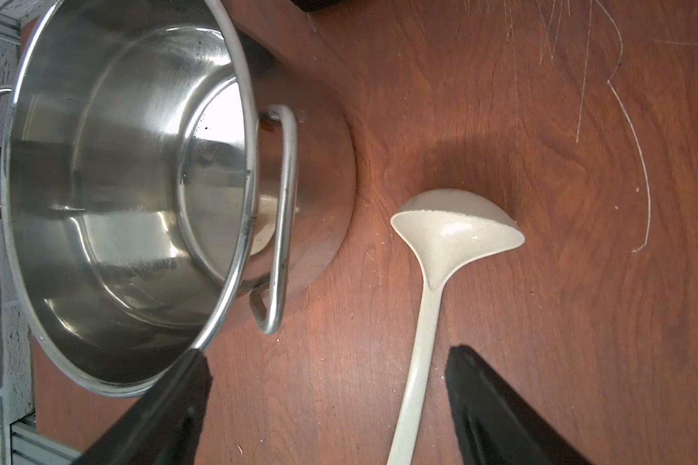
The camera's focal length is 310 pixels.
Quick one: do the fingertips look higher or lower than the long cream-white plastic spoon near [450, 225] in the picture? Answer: In the picture, the fingertips appear lower than the long cream-white plastic spoon near [450, 225].
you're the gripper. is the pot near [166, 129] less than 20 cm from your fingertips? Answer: no
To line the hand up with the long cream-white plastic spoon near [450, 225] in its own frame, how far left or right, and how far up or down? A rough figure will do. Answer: Move the gripper 8 cm right and 3 cm down.
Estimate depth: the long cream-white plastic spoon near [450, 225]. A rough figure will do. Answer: Somewhere near 22 cm.
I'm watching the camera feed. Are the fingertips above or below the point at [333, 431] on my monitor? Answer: In the camera image, the fingertips are above the point at [333, 431].
